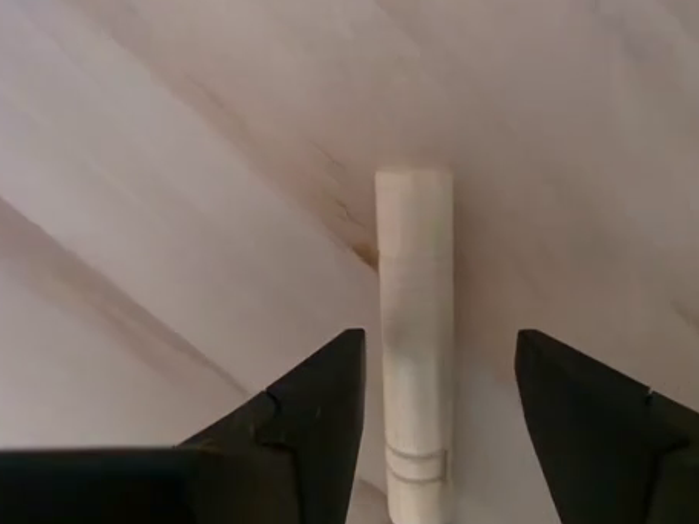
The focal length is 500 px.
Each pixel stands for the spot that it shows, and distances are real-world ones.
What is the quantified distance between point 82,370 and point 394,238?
91mm

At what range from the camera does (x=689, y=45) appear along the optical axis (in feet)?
0.375

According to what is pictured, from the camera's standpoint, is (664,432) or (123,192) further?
(123,192)

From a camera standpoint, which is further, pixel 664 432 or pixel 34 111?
pixel 34 111

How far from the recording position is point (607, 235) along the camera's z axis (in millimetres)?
124

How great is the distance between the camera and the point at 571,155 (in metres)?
0.121

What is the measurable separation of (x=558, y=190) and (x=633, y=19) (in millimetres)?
44

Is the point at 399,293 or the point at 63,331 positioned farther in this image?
the point at 63,331

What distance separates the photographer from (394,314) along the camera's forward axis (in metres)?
0.115

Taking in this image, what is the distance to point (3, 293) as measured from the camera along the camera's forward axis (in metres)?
0.134

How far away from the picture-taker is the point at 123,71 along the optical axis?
0.400 feet

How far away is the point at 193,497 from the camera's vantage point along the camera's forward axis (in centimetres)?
3.7

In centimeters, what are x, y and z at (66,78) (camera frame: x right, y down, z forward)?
(-6.6, -4.3, 12.3)

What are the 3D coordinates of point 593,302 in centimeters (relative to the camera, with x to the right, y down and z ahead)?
(6.6, 1.1, 12.8)

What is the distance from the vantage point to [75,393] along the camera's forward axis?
13.9cm

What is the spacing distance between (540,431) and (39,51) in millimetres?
137

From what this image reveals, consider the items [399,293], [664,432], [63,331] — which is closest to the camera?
[664,432]

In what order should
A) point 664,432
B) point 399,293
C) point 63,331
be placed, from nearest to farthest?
point 664,432
point 399,293
point 63,331

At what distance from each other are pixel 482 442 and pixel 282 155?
9.5 centimetres

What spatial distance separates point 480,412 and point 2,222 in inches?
5.21

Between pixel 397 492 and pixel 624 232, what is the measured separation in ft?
0.299

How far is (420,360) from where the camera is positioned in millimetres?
117

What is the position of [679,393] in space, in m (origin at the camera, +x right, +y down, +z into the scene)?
(0.095, 0.038, 0.132)
